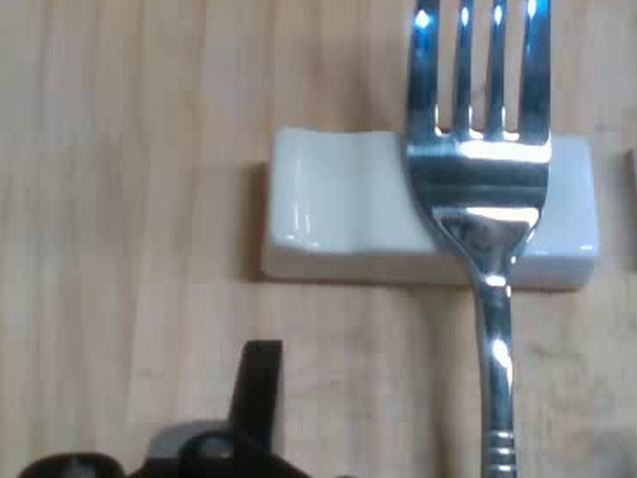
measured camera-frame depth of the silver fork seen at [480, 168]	0.231 m
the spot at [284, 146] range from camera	0.236 m
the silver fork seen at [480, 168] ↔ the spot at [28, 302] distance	0.105 m
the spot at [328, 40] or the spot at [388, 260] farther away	the spot at [328, 40]
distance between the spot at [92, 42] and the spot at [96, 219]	0.050 m
